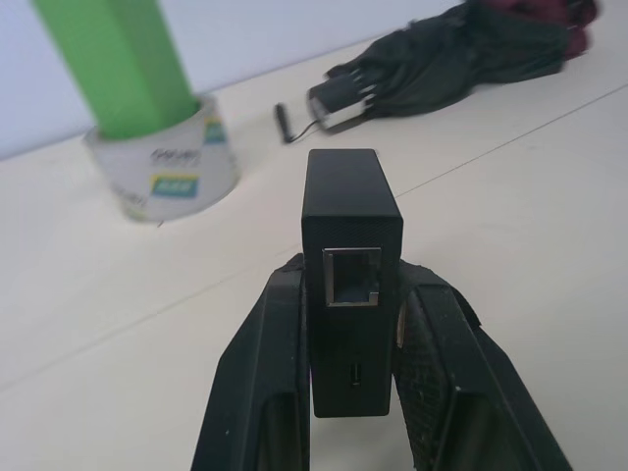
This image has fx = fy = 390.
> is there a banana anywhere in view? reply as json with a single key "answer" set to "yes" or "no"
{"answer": "no"}
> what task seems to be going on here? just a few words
picking up or moving a black block
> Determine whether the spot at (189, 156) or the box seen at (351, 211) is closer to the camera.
box seen at (351, 211)
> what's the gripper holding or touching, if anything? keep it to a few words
a black rectangular block
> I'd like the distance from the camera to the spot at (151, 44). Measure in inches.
9.7
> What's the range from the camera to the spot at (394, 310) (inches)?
3.1
